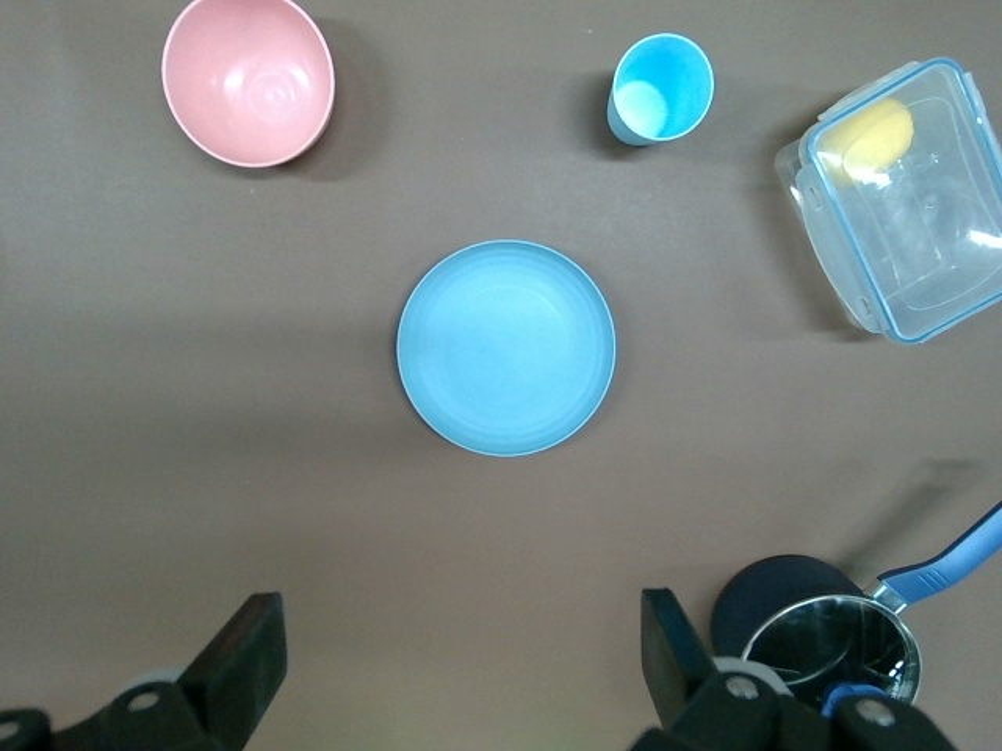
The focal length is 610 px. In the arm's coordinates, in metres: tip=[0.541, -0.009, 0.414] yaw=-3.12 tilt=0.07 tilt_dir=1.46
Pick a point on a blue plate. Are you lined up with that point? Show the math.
Blue plate: pixel (506, 340)
Spot straight below the gripper: (492, 360)
Gap right in the image ≈ 0.013 m
Gap up in the image ≈ 0.019 m
Image right, in the arm's axes = (cos(yaw), sin(yaw)) = (cos(-3.12), sin(-3.12)) = (-1.000, -0.022)
Image up, in the arm's axes = (-sin(yaw), cos(yaw)) = (0.022, -1.000)
Move = gap right × image right + gap up × image up = 0.013 × (-1.000, -0.022) + 0.019 × (0.022, -1.000) = (-0.013, -0.019) m
Goal = tip + move = (0.541, -0.009) + (-0.013, -0.019) = (0.528, -0.028) m
Length of the move = √((-0.013)² + (-0.019)²) = 0.023 m
Lined up (within 0.02 m)? 0.023 ≥ 0.02, so no
